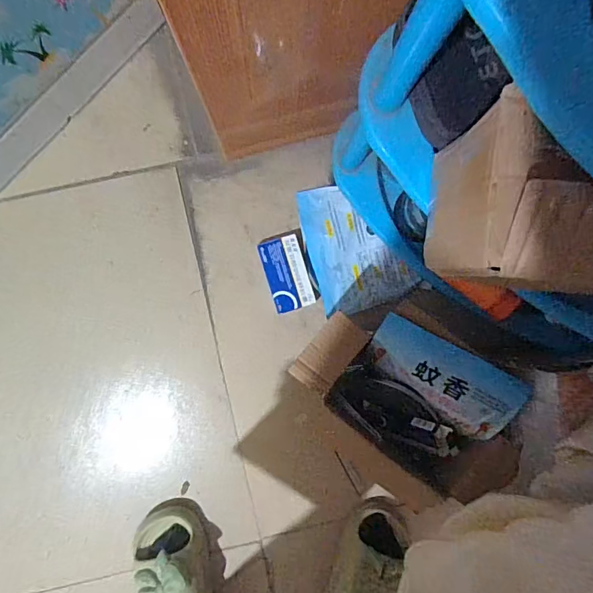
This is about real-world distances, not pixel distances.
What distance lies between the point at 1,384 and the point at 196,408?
0.31 m

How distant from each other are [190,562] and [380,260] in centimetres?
52.4

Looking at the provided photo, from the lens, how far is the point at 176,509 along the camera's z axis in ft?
2.23

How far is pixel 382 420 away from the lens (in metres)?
0.64

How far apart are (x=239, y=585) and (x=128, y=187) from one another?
639 mm

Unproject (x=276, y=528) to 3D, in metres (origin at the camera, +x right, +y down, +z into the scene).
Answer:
(-0.032, 0.368, 0.699)

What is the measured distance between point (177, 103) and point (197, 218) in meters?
0.17

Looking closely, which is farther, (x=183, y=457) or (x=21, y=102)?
(x=183, y=457)

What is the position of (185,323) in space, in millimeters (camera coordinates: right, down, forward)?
(-172, 42, 682)

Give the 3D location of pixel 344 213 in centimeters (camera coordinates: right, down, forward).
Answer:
(7.3, -12.5, 66.7)

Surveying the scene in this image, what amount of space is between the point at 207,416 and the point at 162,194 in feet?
1.15

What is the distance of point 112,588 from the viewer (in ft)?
2.20

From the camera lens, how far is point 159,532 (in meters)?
0.67

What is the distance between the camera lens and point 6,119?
56.8 cm

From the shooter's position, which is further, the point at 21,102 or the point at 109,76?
the point at 109,76

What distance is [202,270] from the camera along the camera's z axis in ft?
2.23

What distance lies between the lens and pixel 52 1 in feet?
1.65

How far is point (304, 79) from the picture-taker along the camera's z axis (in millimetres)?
630

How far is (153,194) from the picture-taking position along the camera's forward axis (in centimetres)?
67.1

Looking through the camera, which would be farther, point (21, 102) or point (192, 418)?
point (192, 418)

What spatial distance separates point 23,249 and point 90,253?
0.322 feet
